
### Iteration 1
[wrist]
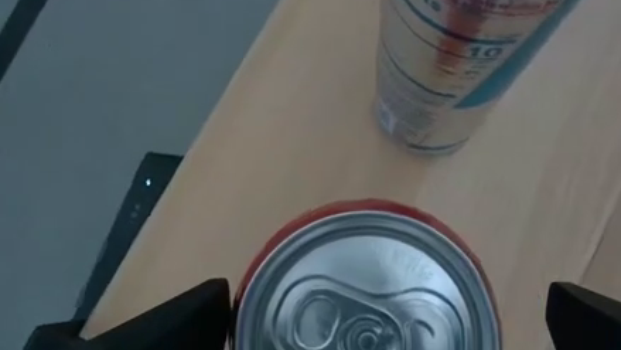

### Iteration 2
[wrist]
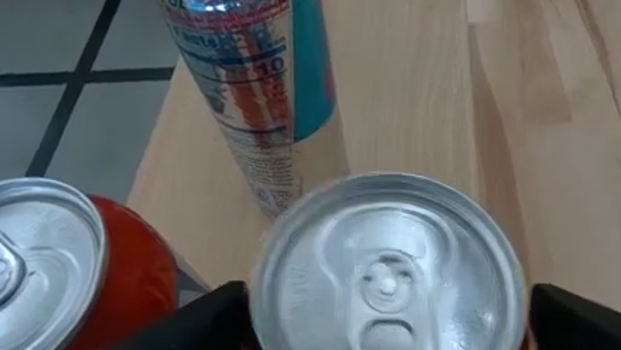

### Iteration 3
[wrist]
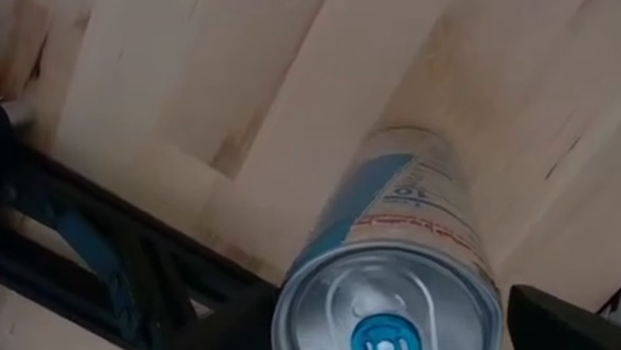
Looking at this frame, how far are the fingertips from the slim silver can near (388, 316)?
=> About 1.2 centimetres.
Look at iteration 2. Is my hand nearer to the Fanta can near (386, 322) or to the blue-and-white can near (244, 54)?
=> The Fanta can.
